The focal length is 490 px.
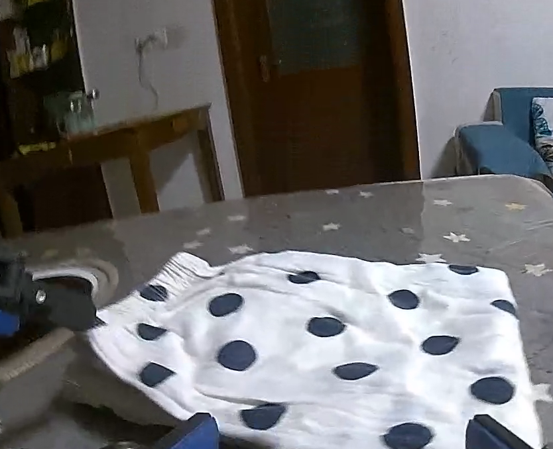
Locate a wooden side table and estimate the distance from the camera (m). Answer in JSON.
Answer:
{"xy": [130, 142], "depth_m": 1.723}

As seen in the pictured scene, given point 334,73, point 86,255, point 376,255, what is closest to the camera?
point 376,255

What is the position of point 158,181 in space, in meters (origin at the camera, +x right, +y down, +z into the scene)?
(-0.642, -0.243, 2.635)

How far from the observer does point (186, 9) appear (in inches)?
90.91

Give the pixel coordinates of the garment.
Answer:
(342, 354)

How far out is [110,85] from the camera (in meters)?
2.534

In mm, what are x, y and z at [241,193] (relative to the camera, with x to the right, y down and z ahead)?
(-181, -164, 2545)

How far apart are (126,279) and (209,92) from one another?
2092mm

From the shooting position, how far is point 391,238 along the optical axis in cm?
44.0

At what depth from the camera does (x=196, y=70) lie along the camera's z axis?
239.8cm

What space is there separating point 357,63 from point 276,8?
52.6cm

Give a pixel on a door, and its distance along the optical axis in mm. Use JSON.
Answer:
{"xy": [309, 23], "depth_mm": 2425}

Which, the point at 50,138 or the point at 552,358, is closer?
the point at 552,358

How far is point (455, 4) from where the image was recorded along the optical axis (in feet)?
6.477

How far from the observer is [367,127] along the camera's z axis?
2476 mm

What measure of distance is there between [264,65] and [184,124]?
0.662m

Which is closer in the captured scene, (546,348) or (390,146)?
(546,348)

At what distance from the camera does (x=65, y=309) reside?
231 millimetres

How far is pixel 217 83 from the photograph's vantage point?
2.397 meters

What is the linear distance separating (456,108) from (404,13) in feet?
1.664
